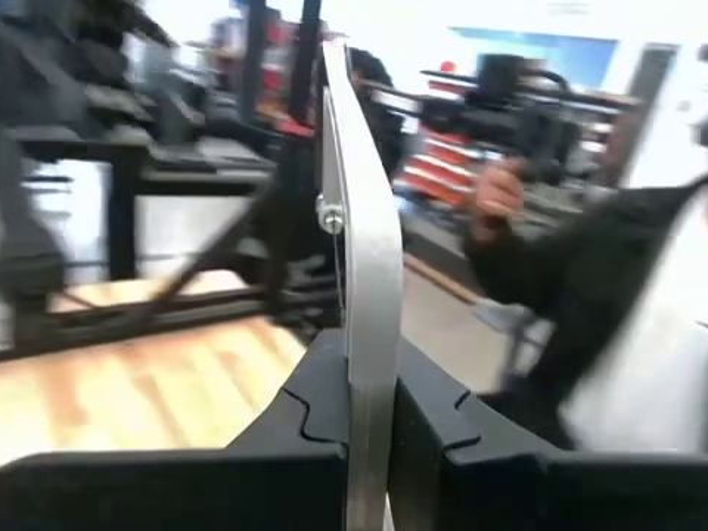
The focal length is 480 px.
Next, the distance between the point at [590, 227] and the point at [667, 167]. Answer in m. 2.316 metres
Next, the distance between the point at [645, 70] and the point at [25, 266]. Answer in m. 3.130 metres
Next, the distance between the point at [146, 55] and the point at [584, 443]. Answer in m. 0.808 metres
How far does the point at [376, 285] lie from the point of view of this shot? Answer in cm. 7.7 centimetres
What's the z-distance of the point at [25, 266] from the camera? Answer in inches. 22.0 inches
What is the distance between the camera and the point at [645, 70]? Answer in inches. 106.8 inches
